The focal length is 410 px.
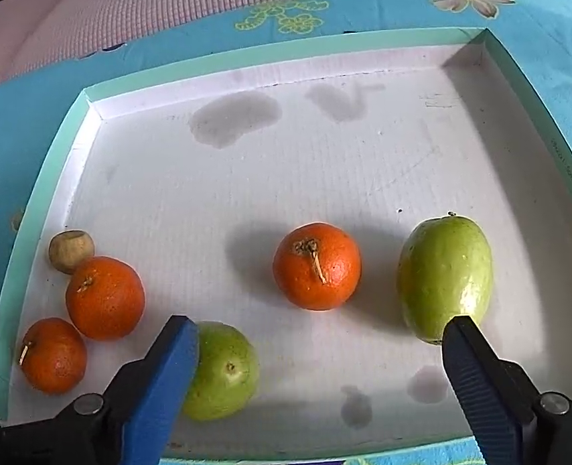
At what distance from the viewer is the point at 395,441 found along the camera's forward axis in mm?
141

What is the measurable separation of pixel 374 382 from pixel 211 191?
13.0 centimetres

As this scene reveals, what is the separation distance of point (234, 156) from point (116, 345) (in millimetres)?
123

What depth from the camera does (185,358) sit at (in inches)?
4.11

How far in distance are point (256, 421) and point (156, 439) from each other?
0.270 feet

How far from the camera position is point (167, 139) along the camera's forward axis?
253mm

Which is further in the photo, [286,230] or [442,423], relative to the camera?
[286,230]

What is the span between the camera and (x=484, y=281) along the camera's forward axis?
0.446 feet

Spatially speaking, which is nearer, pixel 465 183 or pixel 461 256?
pixel 461 256

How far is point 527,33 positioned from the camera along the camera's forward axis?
26.0 centimetres

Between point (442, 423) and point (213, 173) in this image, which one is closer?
point (442, 423)

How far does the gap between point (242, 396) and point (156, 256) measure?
0.095 m

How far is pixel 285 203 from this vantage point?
0.209 m

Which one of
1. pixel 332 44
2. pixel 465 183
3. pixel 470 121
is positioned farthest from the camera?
pixel 332 44

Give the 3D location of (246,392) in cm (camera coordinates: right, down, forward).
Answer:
(-1.5, 5.8, 14.0)

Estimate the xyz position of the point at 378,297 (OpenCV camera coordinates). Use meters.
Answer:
(0.040, 0.028, 0.174)

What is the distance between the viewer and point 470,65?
0.801 feet

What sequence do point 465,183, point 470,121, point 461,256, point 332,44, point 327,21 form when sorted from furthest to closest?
point 327,21 > point 332,44 > point 470,121 > point 465,183 > point 461,256

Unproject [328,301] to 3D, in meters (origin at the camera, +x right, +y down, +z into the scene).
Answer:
(0.016, 0.027, 0.158)

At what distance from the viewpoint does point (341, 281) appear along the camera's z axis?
0.155 metres

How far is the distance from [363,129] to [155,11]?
31.4 cm

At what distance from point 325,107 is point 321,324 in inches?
5.37

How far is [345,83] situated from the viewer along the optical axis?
25.4 cm
